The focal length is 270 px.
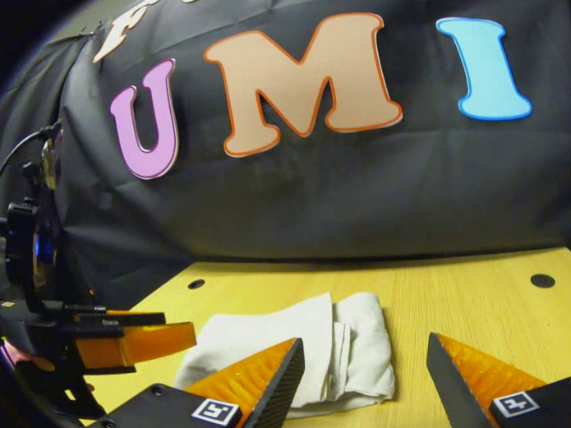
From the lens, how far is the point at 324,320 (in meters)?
0.339

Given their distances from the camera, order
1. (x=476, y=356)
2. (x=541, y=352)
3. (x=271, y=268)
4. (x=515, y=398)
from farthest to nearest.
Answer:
(x=271, y=268)
(x=541, y=352)
(x=476, y=356)
(x=515, y=398)

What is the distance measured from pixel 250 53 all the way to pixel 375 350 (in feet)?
1.944

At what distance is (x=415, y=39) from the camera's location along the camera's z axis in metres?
0.346

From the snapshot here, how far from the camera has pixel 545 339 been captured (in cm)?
18.6

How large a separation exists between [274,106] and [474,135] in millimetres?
368

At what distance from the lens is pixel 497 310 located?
0.288 meters

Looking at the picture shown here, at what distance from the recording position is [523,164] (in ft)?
1.094

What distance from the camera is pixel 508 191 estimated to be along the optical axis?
14.25 inches

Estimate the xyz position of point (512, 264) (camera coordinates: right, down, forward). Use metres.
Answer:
(0.443, 0.110, 0.375)

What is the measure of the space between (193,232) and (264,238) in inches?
7.80

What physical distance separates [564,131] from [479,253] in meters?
0.366

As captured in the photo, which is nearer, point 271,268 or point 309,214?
point 309,214

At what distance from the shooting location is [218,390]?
3.51 inches

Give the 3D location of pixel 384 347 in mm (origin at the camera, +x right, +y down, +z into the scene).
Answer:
(114, 191, 277)

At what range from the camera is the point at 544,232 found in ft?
1.158

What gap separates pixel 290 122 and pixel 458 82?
319 mm

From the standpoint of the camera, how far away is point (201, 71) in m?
0.456

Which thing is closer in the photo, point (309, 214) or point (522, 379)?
point (522, 379)

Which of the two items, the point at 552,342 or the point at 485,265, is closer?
the point at 552,342

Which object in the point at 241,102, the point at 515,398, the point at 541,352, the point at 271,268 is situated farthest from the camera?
the point at 271,268

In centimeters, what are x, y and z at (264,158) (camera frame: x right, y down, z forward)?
(-4.4, -12.3, 51.2)

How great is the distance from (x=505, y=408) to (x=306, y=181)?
1.620 feet
